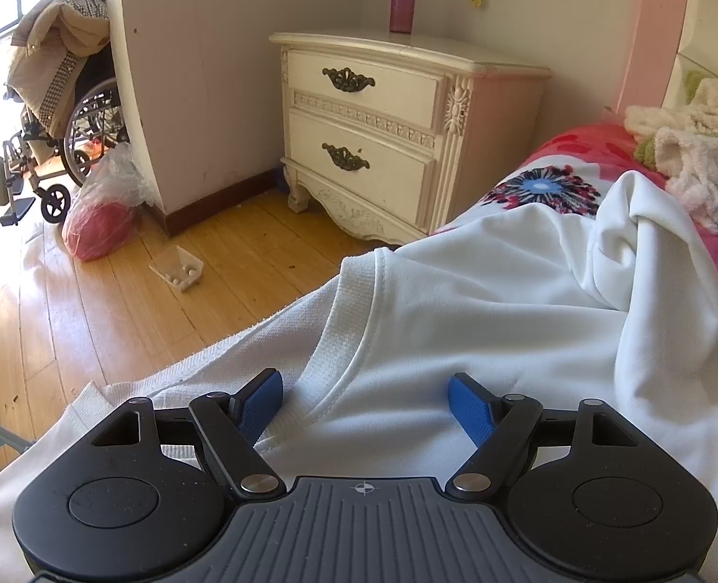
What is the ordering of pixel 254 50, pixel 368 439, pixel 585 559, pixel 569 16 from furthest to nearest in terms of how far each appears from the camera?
pixel 254 50 > pixel 569 16 > pixel 368 439 > pixel 585 559

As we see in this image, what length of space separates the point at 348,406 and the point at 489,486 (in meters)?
0.087

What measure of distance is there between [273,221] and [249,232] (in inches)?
3.27

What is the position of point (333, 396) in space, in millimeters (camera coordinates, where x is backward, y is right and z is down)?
(-146, -11, 44)

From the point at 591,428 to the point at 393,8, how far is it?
1.011 m

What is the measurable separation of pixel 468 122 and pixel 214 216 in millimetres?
847

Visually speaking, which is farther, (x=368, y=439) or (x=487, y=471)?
(x=368, y=439)

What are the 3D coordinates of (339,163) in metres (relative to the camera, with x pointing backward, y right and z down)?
(-0.804, -0.046, -0.298)

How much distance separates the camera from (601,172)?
336 millimetres

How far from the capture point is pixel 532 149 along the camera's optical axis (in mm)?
801

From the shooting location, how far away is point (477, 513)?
54mm

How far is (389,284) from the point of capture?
0.549 ft

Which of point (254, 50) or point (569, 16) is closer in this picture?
point (569, 16)

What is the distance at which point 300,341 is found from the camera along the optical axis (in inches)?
6.42

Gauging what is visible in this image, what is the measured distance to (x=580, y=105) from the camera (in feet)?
2.179

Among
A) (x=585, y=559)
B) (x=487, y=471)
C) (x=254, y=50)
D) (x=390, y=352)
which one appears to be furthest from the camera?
(x=254, y=50)

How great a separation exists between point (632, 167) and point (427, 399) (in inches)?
17.97

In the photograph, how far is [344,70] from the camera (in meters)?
0.635

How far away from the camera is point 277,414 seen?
134 millimetres

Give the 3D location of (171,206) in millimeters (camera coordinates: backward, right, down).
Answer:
(-972, -575, -260)

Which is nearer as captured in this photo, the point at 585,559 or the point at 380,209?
the point at 585,559

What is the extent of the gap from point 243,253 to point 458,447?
917 millimetres

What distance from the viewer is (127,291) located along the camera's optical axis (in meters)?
0.850
